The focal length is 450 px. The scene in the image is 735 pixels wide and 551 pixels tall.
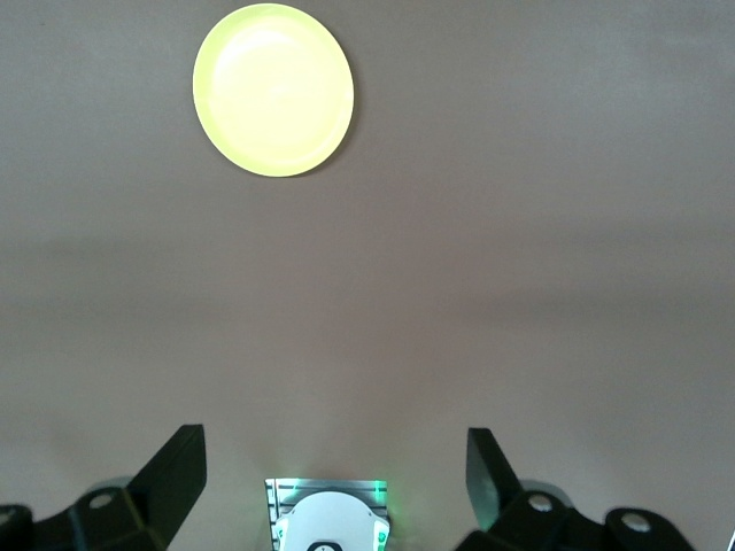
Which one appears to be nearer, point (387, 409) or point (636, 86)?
point (636, 86)

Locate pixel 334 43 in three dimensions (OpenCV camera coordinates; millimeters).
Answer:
(-39, -259, 488)

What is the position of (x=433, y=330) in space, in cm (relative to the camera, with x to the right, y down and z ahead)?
(8.7, 7.3, 61.6)

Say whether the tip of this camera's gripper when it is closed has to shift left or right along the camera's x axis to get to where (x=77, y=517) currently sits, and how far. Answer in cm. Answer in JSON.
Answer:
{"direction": "left", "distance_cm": 5.6}

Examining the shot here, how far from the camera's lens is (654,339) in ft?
2.003

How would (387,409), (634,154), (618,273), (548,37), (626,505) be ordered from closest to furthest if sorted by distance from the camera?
1. (548,37)
2. (634,154)
3. (618,273)
4. (387,409)
5. (626,505)

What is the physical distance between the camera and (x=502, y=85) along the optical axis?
51.1 centimetres

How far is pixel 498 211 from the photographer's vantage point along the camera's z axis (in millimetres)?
559

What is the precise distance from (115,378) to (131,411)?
60 mm

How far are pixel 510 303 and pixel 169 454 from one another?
53.3 cm

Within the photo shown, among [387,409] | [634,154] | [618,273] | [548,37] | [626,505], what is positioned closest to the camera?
[548,37]

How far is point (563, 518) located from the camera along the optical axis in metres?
0.100

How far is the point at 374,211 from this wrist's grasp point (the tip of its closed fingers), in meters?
0.425

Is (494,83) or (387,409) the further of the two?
(387,409)

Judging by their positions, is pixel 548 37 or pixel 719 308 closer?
pixel 548 37

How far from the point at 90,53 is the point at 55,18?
0.153 ft

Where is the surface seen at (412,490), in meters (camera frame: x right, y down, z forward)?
(0.068, 0.343, 0.711)

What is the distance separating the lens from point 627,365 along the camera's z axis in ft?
2.051

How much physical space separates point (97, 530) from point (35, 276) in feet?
2.139

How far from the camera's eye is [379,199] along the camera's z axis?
559mm

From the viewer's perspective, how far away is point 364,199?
0.559 m

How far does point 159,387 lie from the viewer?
66.0cm

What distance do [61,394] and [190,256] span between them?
1.040ft

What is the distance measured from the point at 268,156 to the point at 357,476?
0.505 meters

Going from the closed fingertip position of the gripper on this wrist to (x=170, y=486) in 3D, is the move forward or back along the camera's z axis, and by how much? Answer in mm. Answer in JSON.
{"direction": "back", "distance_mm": 41}

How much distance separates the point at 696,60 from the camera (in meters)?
0.496

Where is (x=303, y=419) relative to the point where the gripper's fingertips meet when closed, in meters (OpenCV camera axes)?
(-0.090, 0.156, 0.507)
